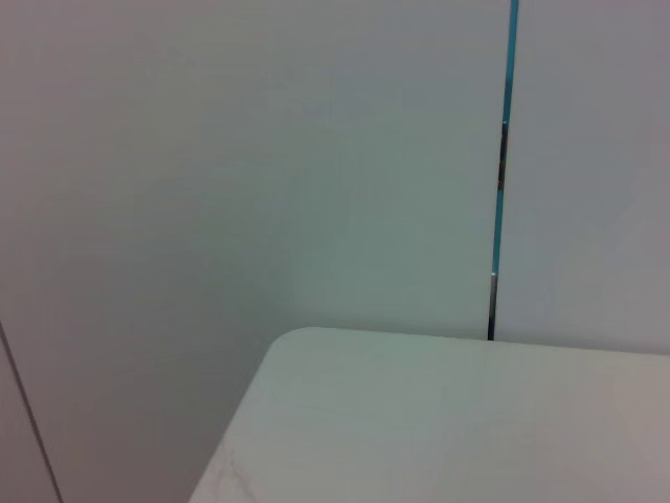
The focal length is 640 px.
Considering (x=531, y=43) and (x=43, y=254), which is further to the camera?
(x=43, y=254)

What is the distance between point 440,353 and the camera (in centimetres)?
43.2

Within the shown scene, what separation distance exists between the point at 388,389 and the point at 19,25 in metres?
0.342

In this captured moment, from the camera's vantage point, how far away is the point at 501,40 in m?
0.370

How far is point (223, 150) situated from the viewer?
0.439 meters

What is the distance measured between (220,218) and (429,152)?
158 mm

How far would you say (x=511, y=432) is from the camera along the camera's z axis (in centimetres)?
36.6

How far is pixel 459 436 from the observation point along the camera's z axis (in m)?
0.364

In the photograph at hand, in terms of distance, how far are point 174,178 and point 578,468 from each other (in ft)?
1.038

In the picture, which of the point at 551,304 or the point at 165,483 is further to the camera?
the point at 165,483

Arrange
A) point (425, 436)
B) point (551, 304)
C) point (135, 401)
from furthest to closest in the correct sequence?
point (135, 401) > point (551, 304) > point (425, 436)

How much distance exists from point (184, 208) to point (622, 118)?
294mm

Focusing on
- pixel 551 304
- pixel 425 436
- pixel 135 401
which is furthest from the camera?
pixel 135 401

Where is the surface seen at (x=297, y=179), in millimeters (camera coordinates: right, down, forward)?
(-21, -51, 437)

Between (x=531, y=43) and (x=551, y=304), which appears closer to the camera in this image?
(x=531, y=43)

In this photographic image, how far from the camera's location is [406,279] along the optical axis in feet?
1.491

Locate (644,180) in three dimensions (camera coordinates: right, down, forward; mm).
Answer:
(191, -45, 390)

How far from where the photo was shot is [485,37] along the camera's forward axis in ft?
1.217

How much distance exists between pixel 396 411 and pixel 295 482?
78 mm

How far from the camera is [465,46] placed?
0.376 m

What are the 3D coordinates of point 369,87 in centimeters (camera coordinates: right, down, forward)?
(2.6, -10.4, 39.9)

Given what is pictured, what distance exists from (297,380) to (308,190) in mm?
129

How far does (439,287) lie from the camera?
1.484 feet
